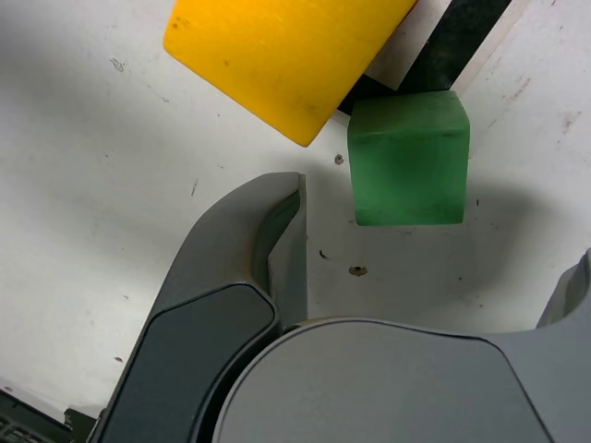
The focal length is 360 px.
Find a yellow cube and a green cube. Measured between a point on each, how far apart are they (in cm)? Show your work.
Yellow cube: at (288, 59), depth ≈ 7.5 cm
Green cube: at (409, 140), depth ≈ 12.0 cm
Difference across the image ≈ 4.0 cm
Depth difference = 12.0 − 7.5 = 4.5 cm
Distance = √(difference across the image² + depth difference²) = √(4.0² + 4.5²) = 6.0 cm
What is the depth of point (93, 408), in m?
0.410
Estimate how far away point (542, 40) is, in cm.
12.8
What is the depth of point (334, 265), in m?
0.210
